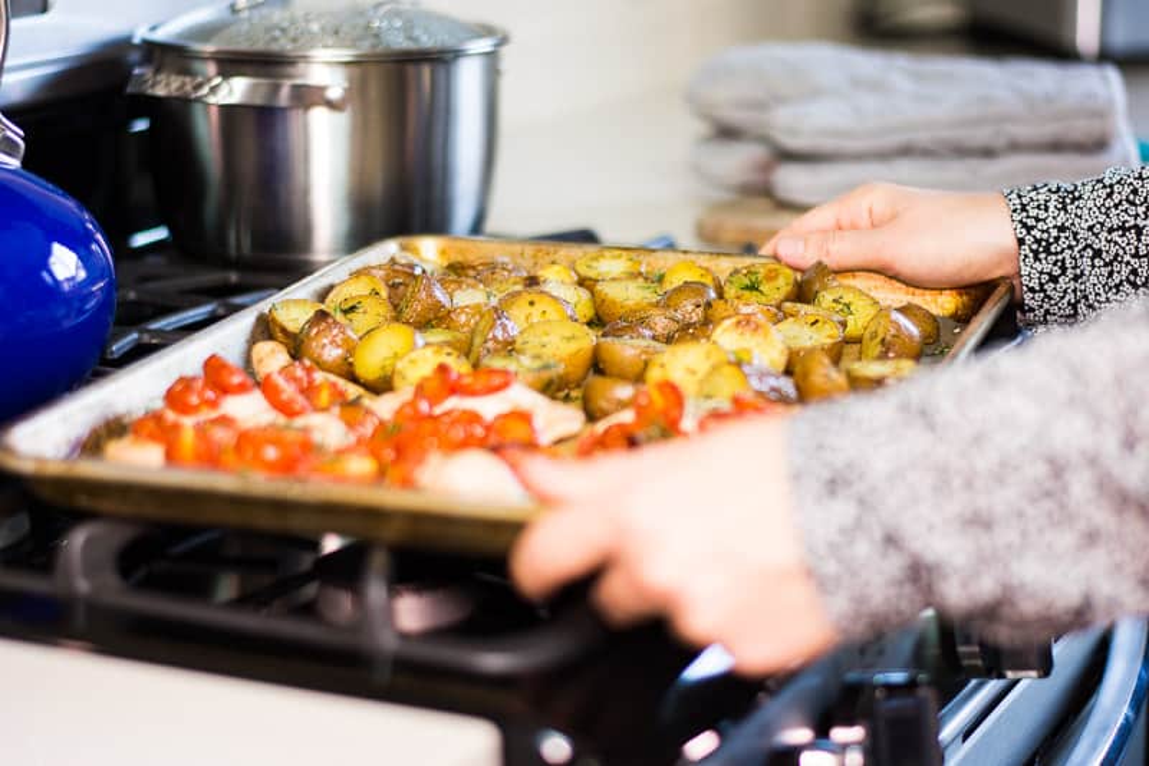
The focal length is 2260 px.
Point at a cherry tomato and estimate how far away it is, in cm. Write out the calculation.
Location: (273, 450)
Opposite edges: (236, 449), (310, 450)
Size in pixels = √((310 - 236)² + (450 - 449)²) = 74 px
Actual size ≈ 3.0 cm
Depth = focal length · actual size / size in pixels = 2260 · 3.0 / 74 = 91.6 cm
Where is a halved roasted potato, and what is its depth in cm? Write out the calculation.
Location: (685, 365)
Opposite edges: (644, 377), (728, 354)
Size in pixels = √((728 - 644)² + (377 - 354)²) = 87 px
Actual size ≈ 3.9 cm
Depth = focal length · actual size / size in pixels = 2260 · 3.9 / 87 = 101.3 cm
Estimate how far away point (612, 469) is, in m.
0.846
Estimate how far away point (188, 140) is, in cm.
137.7
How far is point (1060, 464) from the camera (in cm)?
84.3
